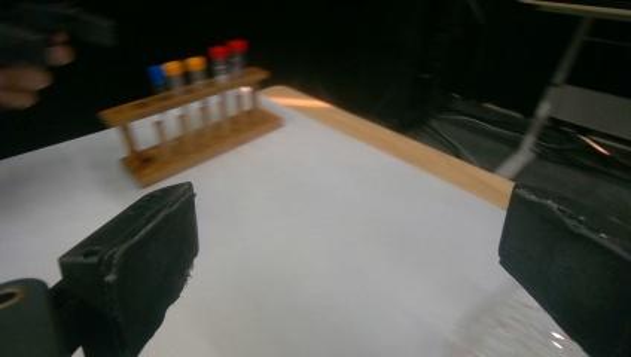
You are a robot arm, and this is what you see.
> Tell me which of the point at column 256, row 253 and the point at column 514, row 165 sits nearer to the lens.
The point at column 256, row 253
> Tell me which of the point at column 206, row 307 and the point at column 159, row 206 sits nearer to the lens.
The point at column 159, row 206
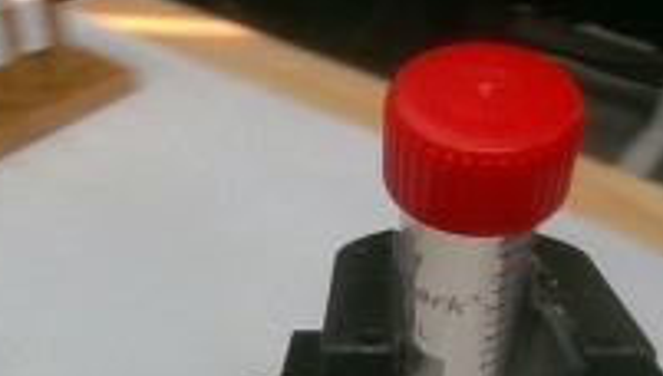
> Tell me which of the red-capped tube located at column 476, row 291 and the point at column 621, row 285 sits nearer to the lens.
The red-capped tube located at column 476, row 291
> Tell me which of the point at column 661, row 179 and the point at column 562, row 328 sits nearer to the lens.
The point at column 562, row 328
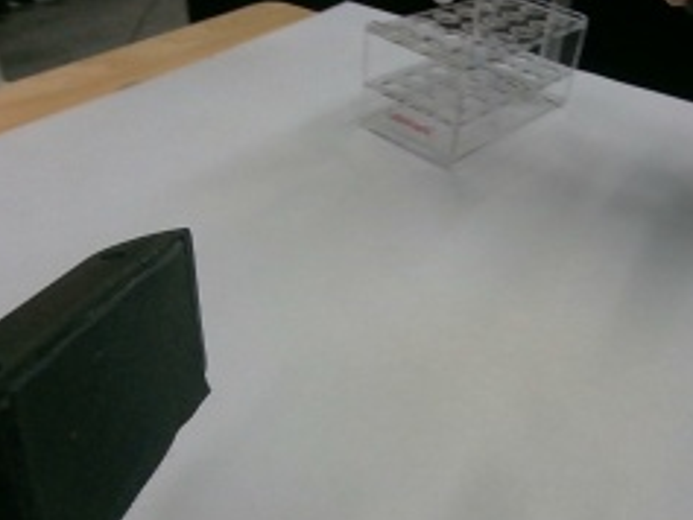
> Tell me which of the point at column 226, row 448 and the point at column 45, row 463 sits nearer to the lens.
The point at column 45, row 463
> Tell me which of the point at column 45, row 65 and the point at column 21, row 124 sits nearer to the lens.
The point at column 21, row 124
